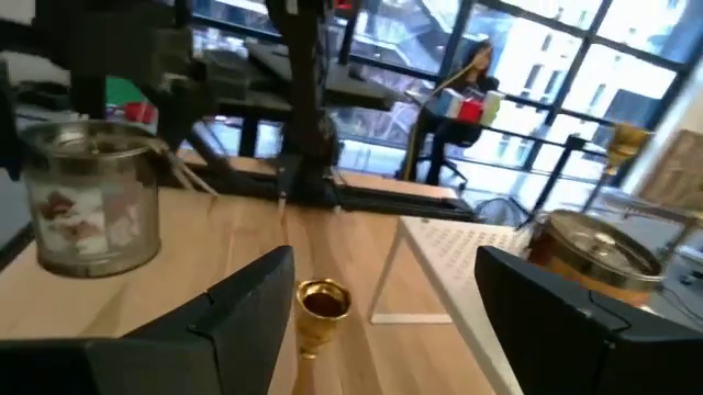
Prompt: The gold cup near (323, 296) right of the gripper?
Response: No

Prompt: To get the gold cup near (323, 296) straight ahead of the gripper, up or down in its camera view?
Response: Down

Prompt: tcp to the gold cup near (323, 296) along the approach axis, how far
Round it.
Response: 3 in

